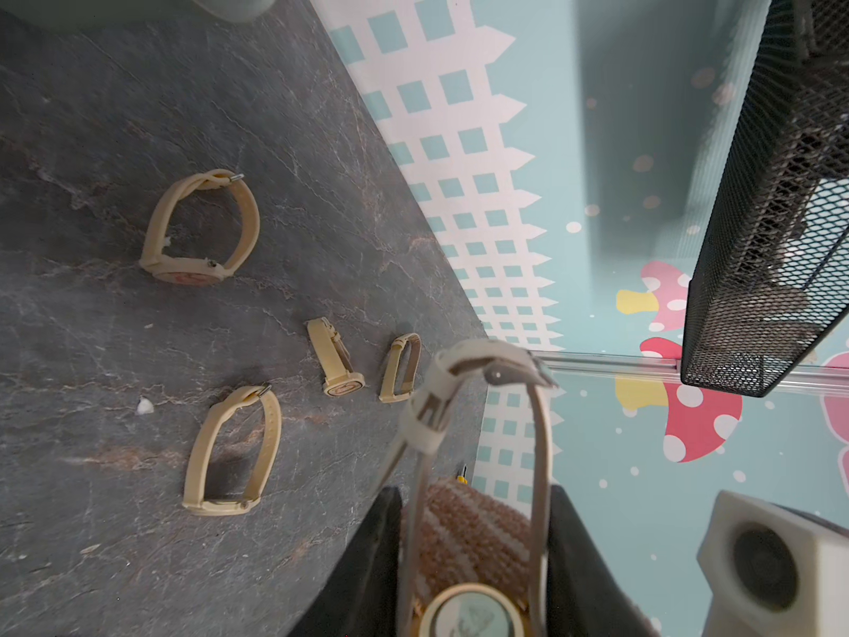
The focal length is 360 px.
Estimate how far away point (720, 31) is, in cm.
29.9
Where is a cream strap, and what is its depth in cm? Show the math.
Location: (245, 396)
Edges: (197, 438), (273, 462)
Span in pixels = √((273 - 197)² + (462 - 438)²) = 80 px
Real span ≈ 5.2 cm
Distance = focal length · real span / span in pixels = 360 · 5.2 / 80 = 23.4 cm
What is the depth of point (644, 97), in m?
0.353
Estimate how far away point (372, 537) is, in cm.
6.5
